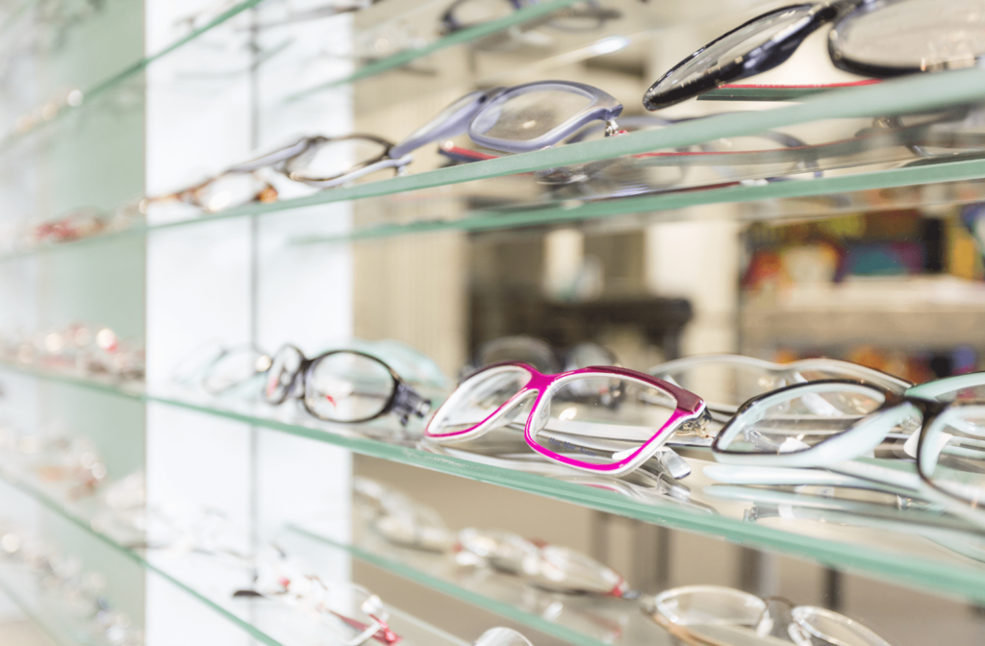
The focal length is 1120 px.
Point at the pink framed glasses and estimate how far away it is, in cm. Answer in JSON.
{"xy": [572, 414], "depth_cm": 49.0}
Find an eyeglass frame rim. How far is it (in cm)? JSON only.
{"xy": [617, 468], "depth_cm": 40.5}
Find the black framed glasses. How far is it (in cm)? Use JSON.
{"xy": [341, 386], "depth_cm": 57.7}
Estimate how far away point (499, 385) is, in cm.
50.1
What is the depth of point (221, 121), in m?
0.710
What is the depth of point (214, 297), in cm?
70.9
